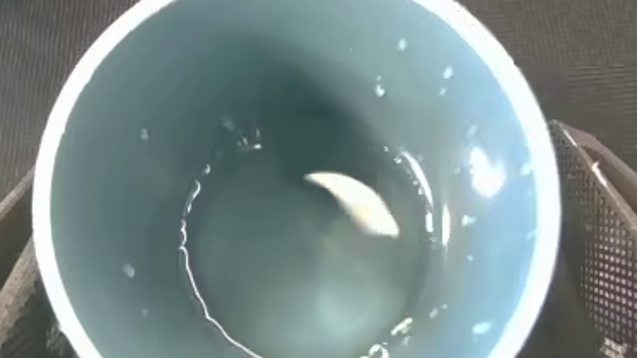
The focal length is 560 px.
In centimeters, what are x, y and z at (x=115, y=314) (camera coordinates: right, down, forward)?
(-3.1, 2.1, 8.4)

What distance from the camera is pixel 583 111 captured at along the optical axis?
184mm

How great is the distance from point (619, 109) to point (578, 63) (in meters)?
0.02

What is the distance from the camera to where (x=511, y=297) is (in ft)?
0.25

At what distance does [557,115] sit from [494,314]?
123 millimetres

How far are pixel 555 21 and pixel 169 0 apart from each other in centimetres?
15.1

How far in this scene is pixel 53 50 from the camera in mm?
190

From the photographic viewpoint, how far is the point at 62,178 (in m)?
0.08

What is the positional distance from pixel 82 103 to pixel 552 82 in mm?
155

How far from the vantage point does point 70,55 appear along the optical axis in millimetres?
189

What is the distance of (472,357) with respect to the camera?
3.04 inches

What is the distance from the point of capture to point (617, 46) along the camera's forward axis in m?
0.19

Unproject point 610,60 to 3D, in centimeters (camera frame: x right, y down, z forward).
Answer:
(9.7, -4.0, 18.7)

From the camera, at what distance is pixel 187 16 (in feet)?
0.29

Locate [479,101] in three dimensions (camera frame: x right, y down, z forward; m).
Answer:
(0.025, -0.012, 0.088)

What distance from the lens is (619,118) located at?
0.602ft
